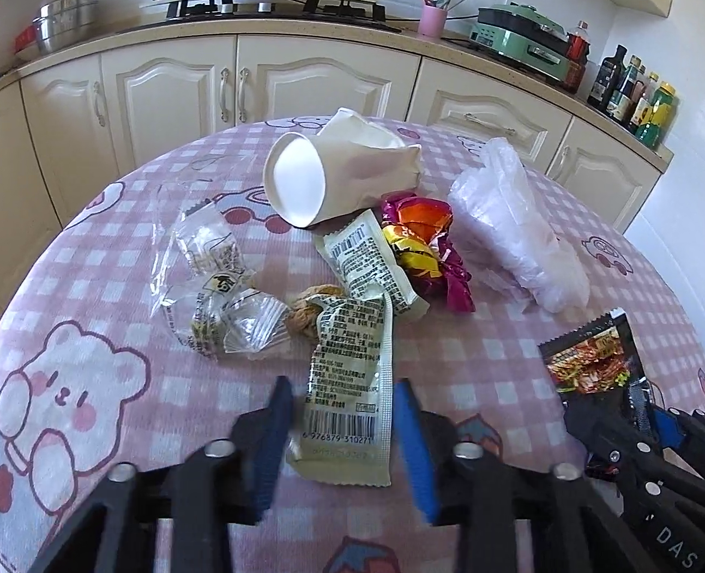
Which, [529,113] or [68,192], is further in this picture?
[68,192]

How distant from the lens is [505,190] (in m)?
0.162

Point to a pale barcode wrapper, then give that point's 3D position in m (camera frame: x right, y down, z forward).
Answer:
(348, 401), at (-0.001, 0.042, 0.120)

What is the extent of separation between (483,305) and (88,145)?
1.130 metres

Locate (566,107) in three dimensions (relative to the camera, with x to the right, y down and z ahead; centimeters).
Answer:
(52.2, -44.2, 61.4)

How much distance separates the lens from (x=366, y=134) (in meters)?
0.205

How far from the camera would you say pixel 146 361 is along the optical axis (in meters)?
0.120

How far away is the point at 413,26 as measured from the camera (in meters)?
0.887

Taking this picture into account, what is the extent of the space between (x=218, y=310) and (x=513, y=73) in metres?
0.791

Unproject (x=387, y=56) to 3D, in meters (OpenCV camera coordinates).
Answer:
(0.078, -0.494, 0.598)

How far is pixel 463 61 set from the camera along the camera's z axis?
0.582 metres

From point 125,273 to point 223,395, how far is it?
0.090m

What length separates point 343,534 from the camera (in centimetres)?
9.1

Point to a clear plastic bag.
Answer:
(517, 227)

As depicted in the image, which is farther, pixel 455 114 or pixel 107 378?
pixel 455 114

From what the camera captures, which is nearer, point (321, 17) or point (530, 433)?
point (530, 433)

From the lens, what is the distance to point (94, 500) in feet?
0.156

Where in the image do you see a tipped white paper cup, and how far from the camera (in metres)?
[305,180], 0.172 metres

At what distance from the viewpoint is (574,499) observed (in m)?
0.053

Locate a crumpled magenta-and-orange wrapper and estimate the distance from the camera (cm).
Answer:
[427, 246], 15.9 cm

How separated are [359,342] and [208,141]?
231 mm
